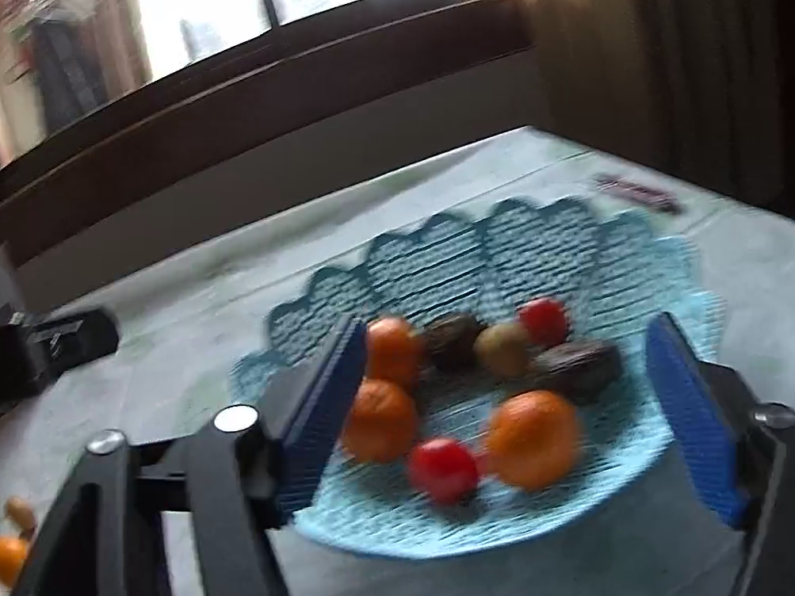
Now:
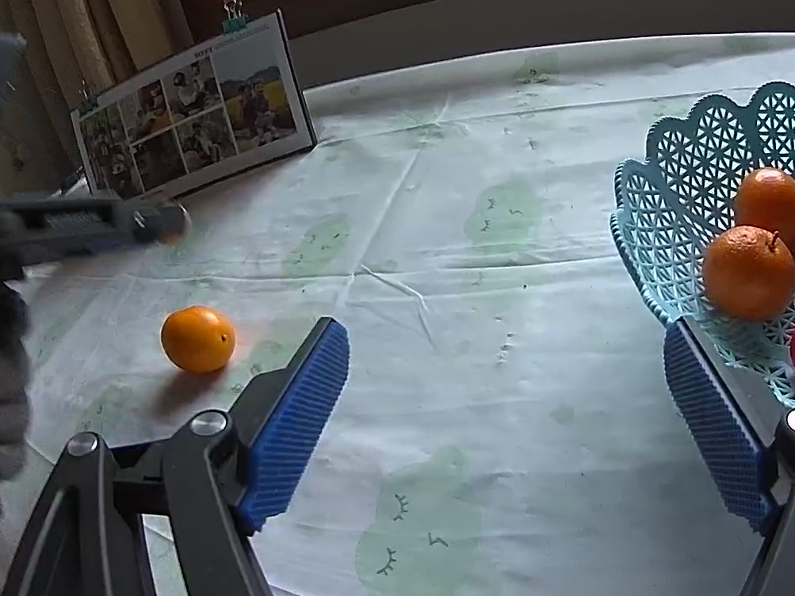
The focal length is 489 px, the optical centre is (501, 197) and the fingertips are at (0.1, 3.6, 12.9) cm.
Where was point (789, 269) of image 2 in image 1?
[401, 410]
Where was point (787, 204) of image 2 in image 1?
[394, 350]
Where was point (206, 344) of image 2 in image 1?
[17, 568]
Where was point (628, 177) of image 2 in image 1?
[246, 371]
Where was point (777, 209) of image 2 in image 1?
[386, 357]
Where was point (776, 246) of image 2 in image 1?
[384, 394]
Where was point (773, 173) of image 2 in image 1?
[384, 323]
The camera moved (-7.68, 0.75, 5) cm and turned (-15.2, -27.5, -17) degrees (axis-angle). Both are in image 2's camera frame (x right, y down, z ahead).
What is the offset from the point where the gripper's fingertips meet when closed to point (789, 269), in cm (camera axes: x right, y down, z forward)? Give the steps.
Same point in image 1: (401, 410)
Lens distortion: too large to triangulate
Estimated depth: about 16.2 cm
Right of the camera: about 11.0 cm
Down from the camera: about 2.8 cm
Offset = (right, down, depth) - fingertips = (11.0, 2.8, 16.2) - (0.1, 3.6, 12.9) = (10.9, -0.8, 3.3) cm
Would closing now pinch that exact spot? no
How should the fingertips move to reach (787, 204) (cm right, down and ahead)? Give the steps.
Same point in image 1: (394, 350)
Lens distortion: too large to triangulate
Estimated depth: about 18.9 cm
Right of the camera: about 12.6 cm
Down from the camera: about 0.3 cm
Offset = (right, down, depth) - fingertips = (12.6, 0.3, 18.9) - (0.1, 3.6, 12.9) = (12.5, -3.3, 6.0) cm
Would closing now pinch that exact spot? no
